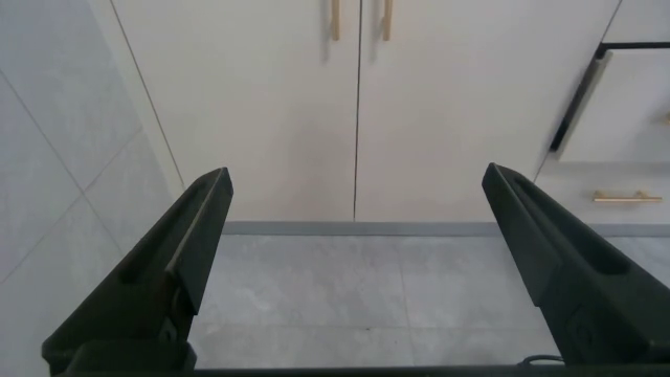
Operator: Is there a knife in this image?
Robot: No
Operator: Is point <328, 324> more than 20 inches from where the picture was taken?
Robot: Yes
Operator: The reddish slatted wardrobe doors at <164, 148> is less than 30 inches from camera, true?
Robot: Can't see any reddish slatted wardrobe doors
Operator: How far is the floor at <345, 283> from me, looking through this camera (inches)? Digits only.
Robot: 36.1
